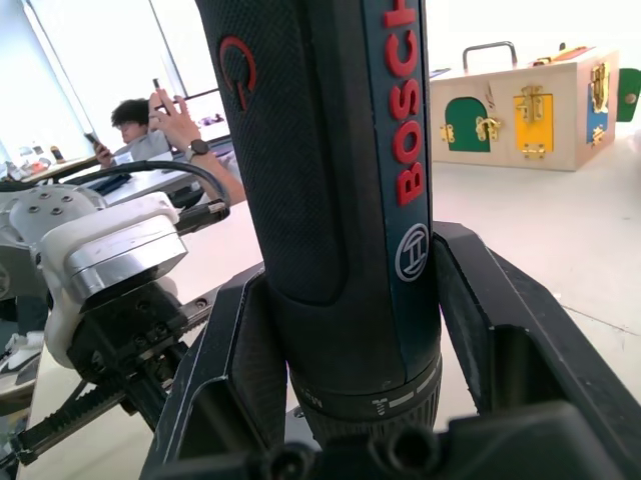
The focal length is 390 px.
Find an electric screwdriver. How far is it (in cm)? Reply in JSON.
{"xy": [322, 77], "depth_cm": 5.6}
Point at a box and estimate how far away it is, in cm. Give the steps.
Location: (542, 114)
Edge pixels: (519, 166), (525, 64)
Span in pixels = √((525 − 519)² + (166 − 64)²) = 102 px
Real span ≈ 12.9 cm
Depth = focal length × real span ÷ span in pixels = 390 × 12.9 ÷ 102 = 49.3 cm
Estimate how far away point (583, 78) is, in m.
0.450
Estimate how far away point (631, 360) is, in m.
0.235
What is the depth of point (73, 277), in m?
0.140
